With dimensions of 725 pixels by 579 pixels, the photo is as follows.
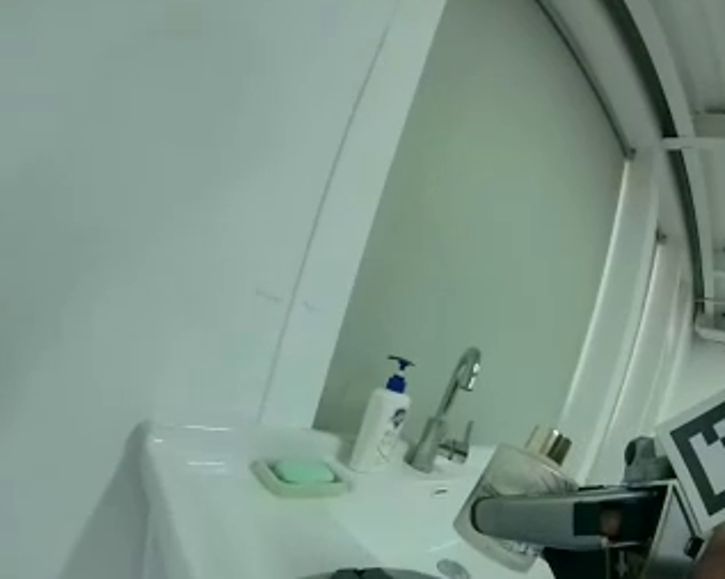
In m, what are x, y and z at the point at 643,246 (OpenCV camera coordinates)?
(1.555, -0.341, 1.713)

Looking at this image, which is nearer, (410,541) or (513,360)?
(410,541)

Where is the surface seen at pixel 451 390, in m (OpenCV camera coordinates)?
(0.178, 0.191, 0.647)

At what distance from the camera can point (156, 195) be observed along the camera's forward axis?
419 mm

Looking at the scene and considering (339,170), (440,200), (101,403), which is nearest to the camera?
(101,403)

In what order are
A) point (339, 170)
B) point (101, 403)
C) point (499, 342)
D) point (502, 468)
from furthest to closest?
point (499, 342)
point (339, 170)
point (101, 403)
point (502, 468)

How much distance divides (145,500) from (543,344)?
1.417 meters

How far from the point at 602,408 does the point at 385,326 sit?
1463 mm

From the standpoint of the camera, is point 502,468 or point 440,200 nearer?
point 502,468

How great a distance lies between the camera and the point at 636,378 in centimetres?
228.6

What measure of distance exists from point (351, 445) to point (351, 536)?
0.709 feet

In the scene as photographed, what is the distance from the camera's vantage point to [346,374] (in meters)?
0.727

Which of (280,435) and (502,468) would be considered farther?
(280,435)

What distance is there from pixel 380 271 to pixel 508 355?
648 mm

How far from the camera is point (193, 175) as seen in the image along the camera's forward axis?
446 mm

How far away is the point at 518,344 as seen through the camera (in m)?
1.181

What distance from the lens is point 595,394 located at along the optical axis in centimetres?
154.9

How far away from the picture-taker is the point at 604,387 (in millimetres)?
1538

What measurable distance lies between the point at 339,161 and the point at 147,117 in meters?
0.283

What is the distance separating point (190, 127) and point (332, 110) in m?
0.221

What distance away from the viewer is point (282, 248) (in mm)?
516

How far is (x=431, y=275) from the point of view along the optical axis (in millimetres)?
880

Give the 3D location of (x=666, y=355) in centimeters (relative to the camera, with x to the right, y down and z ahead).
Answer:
(280.7, 40.8, 259.8)
